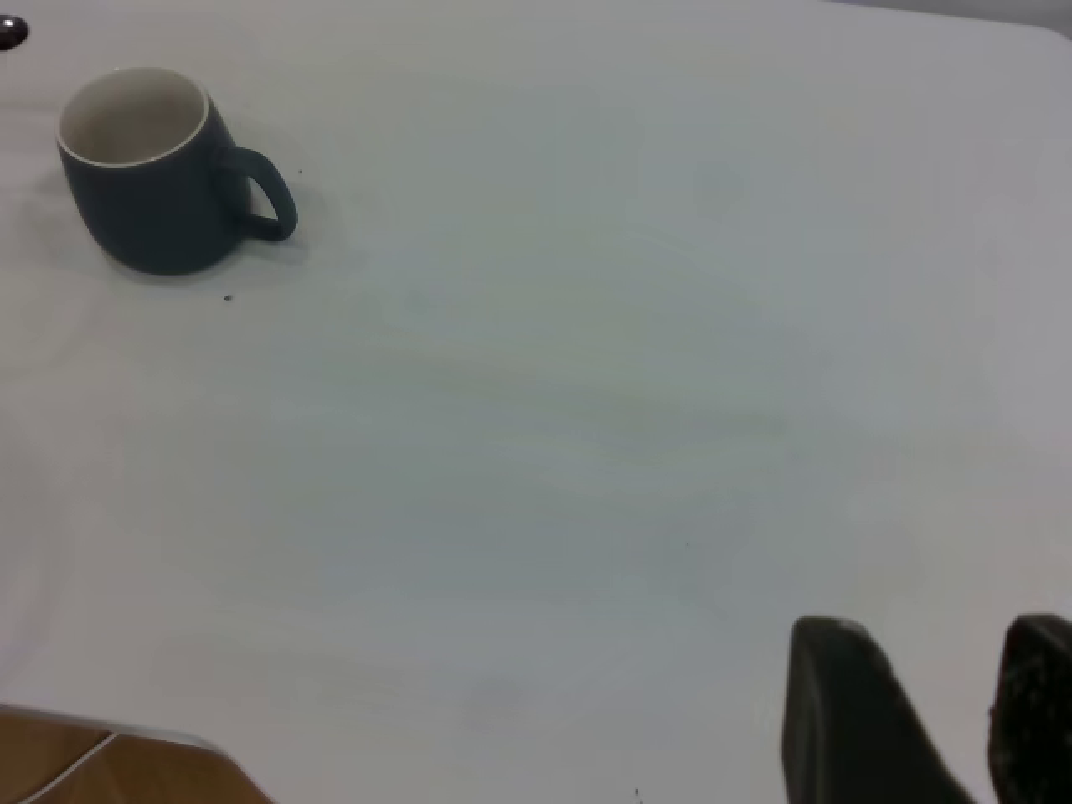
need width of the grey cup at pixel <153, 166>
0.087 metres
